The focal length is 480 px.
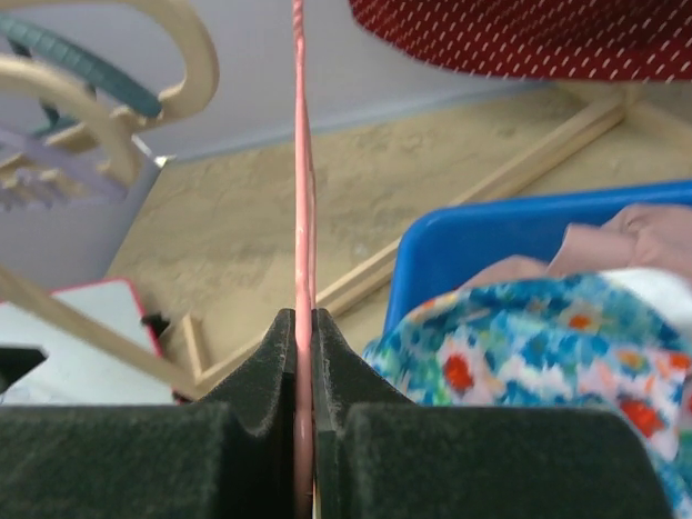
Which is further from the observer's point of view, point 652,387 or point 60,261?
point 60,261

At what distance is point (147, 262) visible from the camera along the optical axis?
2.739 ft

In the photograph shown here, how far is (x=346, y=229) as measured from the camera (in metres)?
0.663

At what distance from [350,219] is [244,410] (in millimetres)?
604

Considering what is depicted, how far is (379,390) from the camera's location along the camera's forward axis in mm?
84

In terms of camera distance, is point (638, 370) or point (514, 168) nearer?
point (638, 370)

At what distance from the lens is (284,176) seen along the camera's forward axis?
794 millimetres

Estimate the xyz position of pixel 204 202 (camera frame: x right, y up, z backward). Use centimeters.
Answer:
(-25.6, 10.2, -85.7)

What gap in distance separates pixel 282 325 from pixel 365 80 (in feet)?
2.248

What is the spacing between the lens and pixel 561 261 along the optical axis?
0.325m

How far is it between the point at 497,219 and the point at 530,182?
181 millimetres

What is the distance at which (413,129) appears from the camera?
0.719 metres

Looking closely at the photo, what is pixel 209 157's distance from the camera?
0.942 metres

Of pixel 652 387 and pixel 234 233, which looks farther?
pixel 234 233

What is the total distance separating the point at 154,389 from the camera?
58.7cm

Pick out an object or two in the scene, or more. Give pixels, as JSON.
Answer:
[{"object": "pink wire hanger", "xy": [303, 161]}]

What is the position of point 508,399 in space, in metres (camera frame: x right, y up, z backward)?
(0.094, -0.082, -0.288)

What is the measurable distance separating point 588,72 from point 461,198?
0.167 m
